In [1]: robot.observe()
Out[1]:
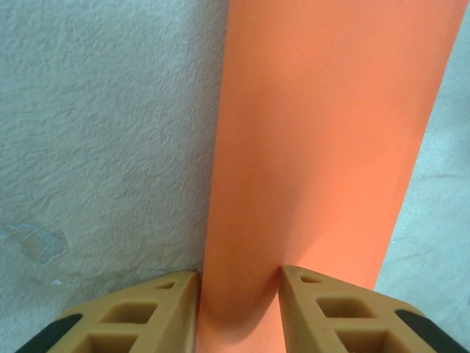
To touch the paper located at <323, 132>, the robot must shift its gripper 2.7 cm to the right, 4.5 cm up and 1.5 cm forward.
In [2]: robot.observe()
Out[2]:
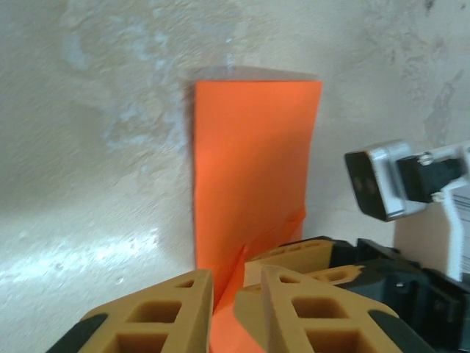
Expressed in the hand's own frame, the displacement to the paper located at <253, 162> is 1.1 cm to the right, 0.3 cm up and 8.8 cm forward.
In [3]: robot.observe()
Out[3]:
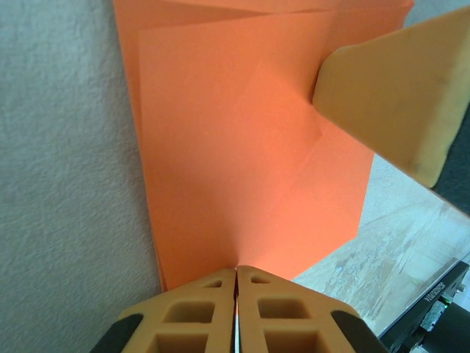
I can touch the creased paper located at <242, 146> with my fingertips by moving 0.2 cm to the right, 4.5 cm up and 0.2 cm forward.
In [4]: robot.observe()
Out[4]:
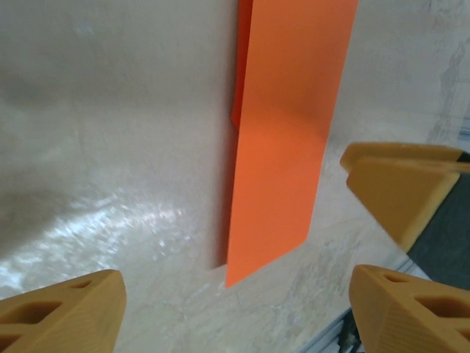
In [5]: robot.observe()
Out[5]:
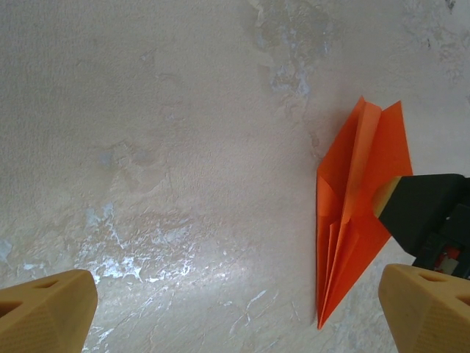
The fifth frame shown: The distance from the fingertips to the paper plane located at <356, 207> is 19.0 cm.
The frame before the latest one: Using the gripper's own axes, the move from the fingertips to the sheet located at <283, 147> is 3.2 cm to the right, 0.6 cm up and 10.6 cm forward.
